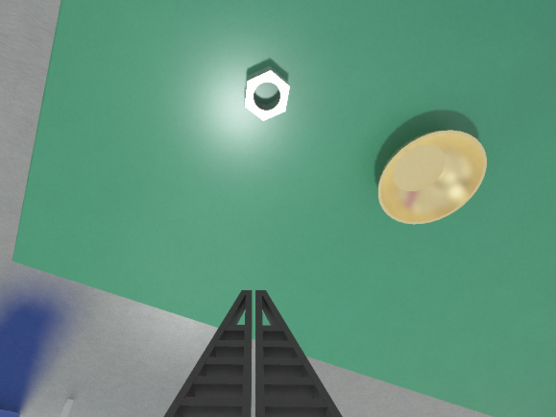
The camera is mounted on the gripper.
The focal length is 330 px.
Operator: Okay so which is closer to the fingers, pixel (x=60, y=50) or the nut near (x=273, y=106)? Answer in a sentence.
Robot: My pick is the nut near (x=273, y=106).
Operator: How far am I from the bowl near (x=431, y=176), measured at the fingertips? Tell me briefly.
Robot: Around 354 millimetres, I'd say.
Operator: Is pixel (x=429, y=143) further left than the gripper is? (Y/N)
Robot: N
Operator: Tool tip moves 200 millimetres along its heading. Still short of pixel (x=422, y=156) afterwards? (Y/N)
Robot: Y
Operator: Pixel (x=422, y=156) right of the gripper? (Y/N)
Robot: Y
